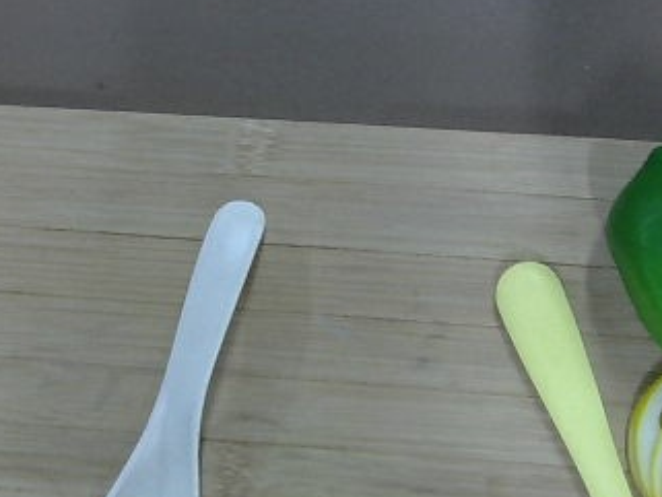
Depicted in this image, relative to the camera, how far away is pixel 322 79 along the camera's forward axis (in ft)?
1.102

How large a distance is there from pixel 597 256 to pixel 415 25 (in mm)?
102

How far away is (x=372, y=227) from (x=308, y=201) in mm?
24

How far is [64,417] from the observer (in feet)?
1.101

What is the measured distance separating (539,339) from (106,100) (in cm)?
17.3

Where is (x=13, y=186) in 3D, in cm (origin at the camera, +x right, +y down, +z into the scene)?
(-10.9, -2.1, 33.5)

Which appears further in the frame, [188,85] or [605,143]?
[188,85]

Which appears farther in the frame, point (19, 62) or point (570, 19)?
point (19, 62)

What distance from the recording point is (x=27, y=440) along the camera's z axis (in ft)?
1.107

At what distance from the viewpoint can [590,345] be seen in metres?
0.314

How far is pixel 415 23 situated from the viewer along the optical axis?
33.2cm

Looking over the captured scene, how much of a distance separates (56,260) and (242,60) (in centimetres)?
9.5

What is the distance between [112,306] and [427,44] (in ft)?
0.466

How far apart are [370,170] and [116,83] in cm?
9.8

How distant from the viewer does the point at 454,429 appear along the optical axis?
1.051 ft

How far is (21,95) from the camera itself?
1.142 feet

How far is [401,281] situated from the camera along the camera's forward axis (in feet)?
1.052

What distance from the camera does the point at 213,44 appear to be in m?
0.340

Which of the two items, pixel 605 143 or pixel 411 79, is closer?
pixel 605 143

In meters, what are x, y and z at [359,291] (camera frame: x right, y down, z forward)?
(0.010, 0.015, 0.322)

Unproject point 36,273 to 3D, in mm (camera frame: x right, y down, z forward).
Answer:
(-101, 8, 335)
